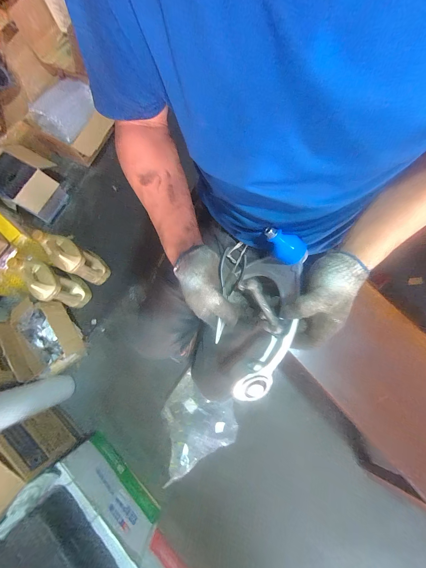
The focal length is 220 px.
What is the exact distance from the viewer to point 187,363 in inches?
40.51

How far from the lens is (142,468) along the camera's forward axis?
3.319 ft

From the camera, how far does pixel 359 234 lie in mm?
326

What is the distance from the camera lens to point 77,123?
1.133 metres

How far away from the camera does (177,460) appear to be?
2.333 feet

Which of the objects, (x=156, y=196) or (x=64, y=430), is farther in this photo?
(x=64, y=430)

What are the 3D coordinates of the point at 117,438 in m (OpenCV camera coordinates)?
(-0.448, 0.725, 1.050)

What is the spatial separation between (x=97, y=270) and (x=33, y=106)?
0.868 meters

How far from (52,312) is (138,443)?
74.0cm

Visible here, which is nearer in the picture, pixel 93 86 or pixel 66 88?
pixel 93 86

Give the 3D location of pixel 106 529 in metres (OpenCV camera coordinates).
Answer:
(-0.351, 0.807, 0.735)

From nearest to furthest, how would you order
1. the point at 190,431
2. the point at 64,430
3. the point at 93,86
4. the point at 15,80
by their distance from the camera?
the point at 93,86, the point at 190,431, the point at 64,430, the point at 15,80

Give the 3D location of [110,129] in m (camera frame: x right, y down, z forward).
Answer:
(-0.566, -0.854, 1.231)

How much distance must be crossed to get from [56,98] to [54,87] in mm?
55

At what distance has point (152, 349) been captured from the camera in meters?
1.039

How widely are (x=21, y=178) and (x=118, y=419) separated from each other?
1.336 metres

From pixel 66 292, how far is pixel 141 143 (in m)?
0.918

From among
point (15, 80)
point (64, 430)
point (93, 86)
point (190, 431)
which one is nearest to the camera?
point (93, 86)

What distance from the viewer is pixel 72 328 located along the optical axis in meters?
1.061

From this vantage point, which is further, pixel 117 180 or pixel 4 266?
pixel 117 180

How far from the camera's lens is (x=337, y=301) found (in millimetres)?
291

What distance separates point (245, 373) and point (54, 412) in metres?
0.952

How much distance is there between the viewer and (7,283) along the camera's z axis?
3.349 feet
